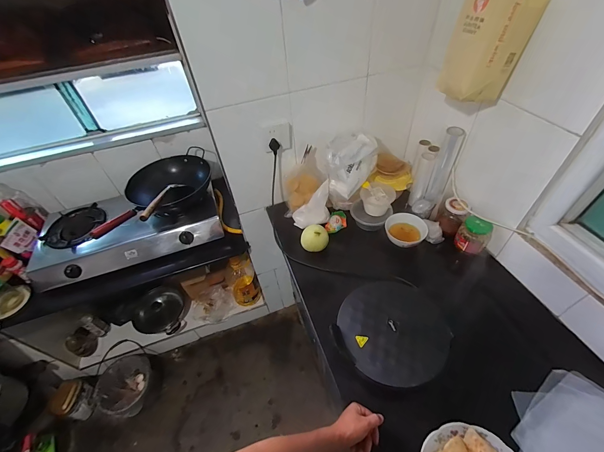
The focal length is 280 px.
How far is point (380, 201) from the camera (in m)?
0.93
